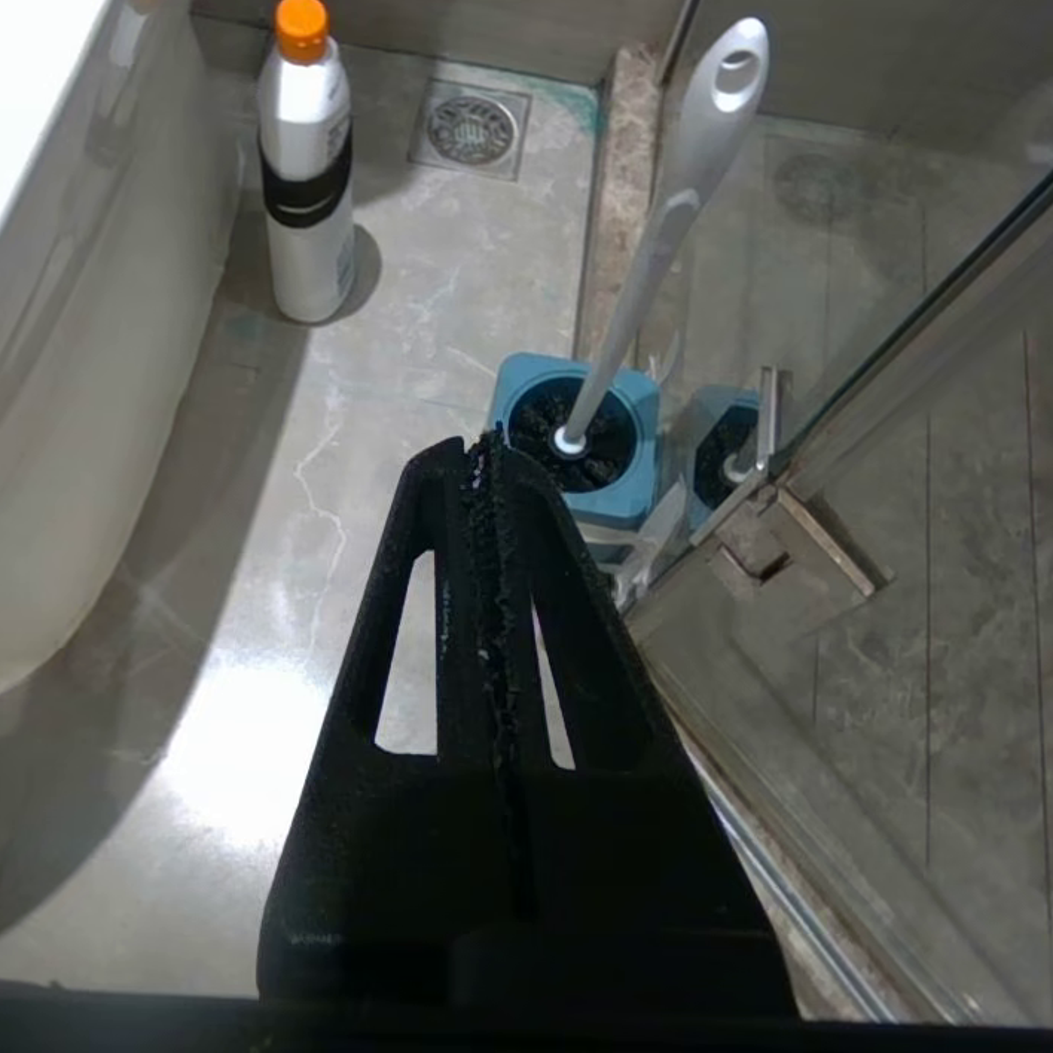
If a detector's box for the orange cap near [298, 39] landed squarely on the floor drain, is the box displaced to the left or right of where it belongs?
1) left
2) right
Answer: 2
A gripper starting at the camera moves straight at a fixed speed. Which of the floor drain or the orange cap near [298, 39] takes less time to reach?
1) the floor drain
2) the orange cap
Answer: 2
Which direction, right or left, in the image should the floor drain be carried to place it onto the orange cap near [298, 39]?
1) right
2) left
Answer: 2
